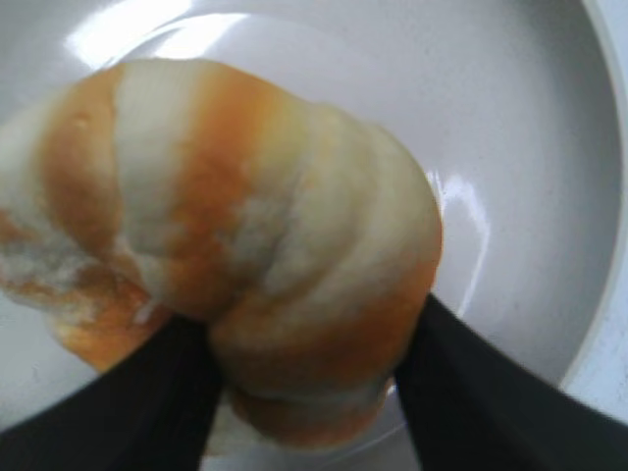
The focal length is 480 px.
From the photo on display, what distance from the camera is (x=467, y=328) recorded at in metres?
0.094

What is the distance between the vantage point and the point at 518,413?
0.067 m

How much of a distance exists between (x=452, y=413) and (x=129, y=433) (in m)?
0.049

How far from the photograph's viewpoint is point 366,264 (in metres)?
0.089

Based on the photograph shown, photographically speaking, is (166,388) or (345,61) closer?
(166,388)

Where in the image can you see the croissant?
(235, 245)

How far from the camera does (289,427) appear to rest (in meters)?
0.109

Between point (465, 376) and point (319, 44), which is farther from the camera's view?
point (319, 44)

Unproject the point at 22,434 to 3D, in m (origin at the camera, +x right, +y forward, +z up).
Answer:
(-0.038, 0.063, -0.028)

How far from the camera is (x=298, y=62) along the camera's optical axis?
0.496 feet

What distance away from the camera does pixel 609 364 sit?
7.20 inches

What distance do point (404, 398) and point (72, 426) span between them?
7.1cm

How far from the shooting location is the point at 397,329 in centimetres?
9.8

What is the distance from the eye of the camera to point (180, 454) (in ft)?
0.272

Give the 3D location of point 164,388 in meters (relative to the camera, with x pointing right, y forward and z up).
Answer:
(-0.024, 0.076, -0.027)

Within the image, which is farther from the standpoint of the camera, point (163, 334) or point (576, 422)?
point (163, 334)

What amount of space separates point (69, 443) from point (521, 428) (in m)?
0.057

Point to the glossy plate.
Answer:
(530, 127)
